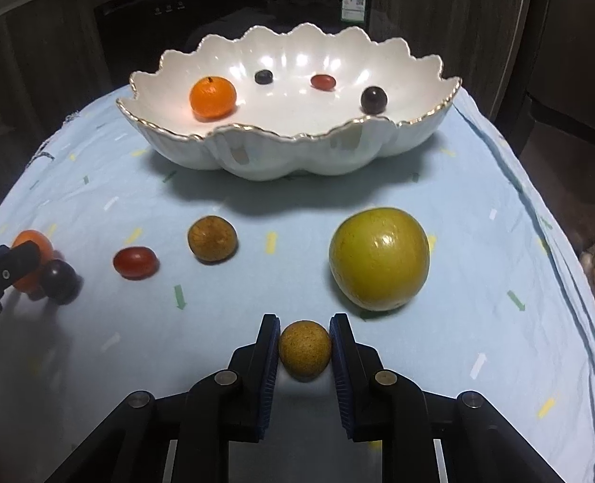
The camera is separated from the surface at column 192, row 145 by 0.15 metres.
Looking through the camera, the surface at column 350, row 406 is about 0.07 metres away.
The surface at column 146, row 287 has a depth from the camera of 0.15 metres.
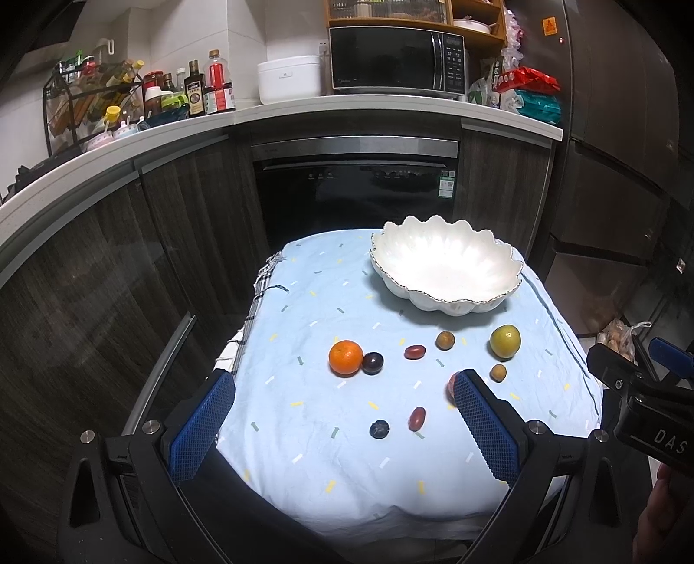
The camera is separated from the surface at column 243, row 375 by 0.33 metres.
Looking through the camera, the surface at column 226, row 318 is about 0.68 metres away.
The surface at column 358, row 509 has a depth from the camera of 0.20 metres.
